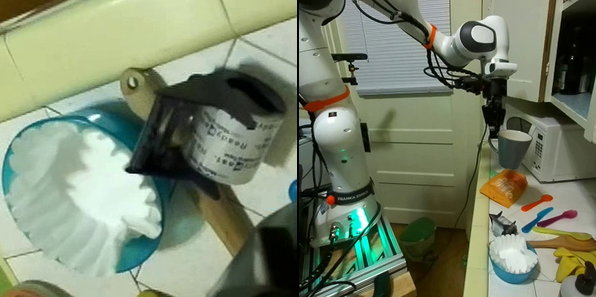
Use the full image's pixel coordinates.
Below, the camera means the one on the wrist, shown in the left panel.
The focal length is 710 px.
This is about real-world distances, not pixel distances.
distance from point x=32, y=195 to point x=136, y=113? Round it. Tell me briefly.
Answer:
The Euclidean distance from point x=32, y=195 to point x=136, y=113 measures 4 inches.
checking depth order, point x=32, y=195 or point x=189, y=129 nearer the camera? Use a full sentence.
Answer:
Looking at point x=32, y=195 and point x=189, y=129, the camera sits closer to point x=189, y=129.
Tell me how far into the scene point x=136, y=113 sits, measured from the camera. Round it. Use a full sentence.
Answer:
Relative to the camera, point x=136, y=113 sits at a depth of 19 inches.
What is the depth value of point x=13, y=294? Round it. Tell me briefly.
Answer:
Point x=13, y=294 is at a depth of 22 inches.
